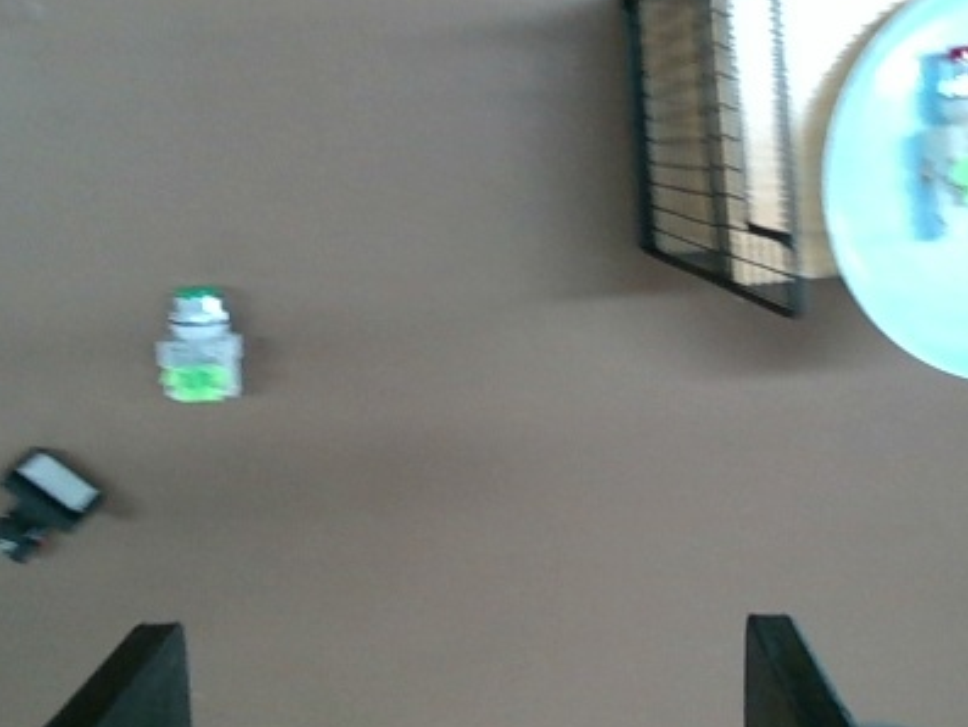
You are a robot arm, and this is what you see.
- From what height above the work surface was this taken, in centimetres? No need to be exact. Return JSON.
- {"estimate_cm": 57}
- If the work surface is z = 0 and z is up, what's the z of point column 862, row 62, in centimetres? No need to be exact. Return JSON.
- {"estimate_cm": 18}
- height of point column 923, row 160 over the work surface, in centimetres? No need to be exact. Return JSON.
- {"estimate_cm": 17}
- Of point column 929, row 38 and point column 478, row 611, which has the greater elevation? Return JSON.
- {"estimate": "point column 929, row 38"}
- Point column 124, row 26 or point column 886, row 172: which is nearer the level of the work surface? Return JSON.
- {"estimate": "point column 124, row 26"}
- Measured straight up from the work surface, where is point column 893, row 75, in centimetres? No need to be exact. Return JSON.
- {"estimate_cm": 16}
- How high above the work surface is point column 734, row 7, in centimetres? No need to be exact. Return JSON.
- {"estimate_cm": 16}
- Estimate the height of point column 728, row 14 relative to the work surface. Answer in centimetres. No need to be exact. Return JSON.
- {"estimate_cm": 16}
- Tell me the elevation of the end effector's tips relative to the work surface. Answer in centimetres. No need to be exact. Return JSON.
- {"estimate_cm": 42}
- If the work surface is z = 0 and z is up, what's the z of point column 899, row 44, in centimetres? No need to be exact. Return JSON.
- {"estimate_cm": 16}
